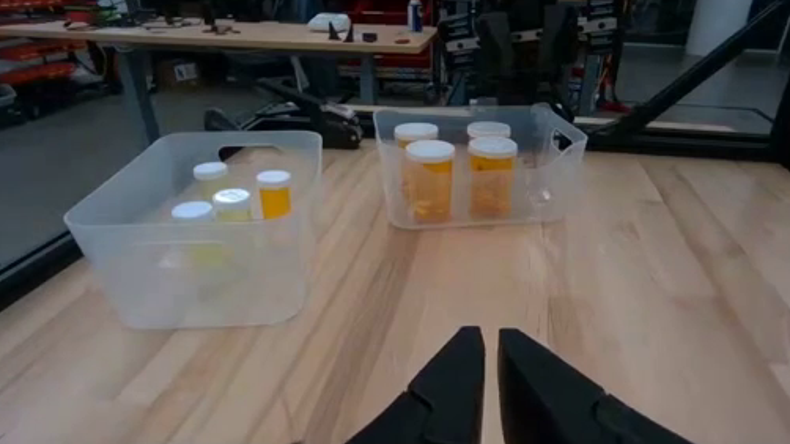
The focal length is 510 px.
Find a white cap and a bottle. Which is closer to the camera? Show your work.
White cap: at (425, 151), depth ~ 46.8 cm
Bottle: at (271, 178), depth ~ 41.6 cm
Comparison: 41.6 < 46.8
Closer to the camera: bottle
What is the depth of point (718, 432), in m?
0.294
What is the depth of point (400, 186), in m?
0.491
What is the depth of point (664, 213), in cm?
55.1
